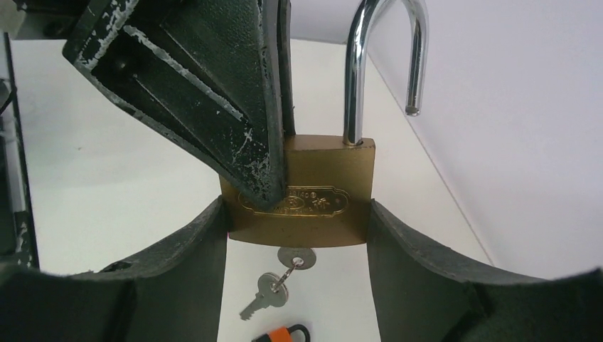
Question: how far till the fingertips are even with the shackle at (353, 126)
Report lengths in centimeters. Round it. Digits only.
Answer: 1

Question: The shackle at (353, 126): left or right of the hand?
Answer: right

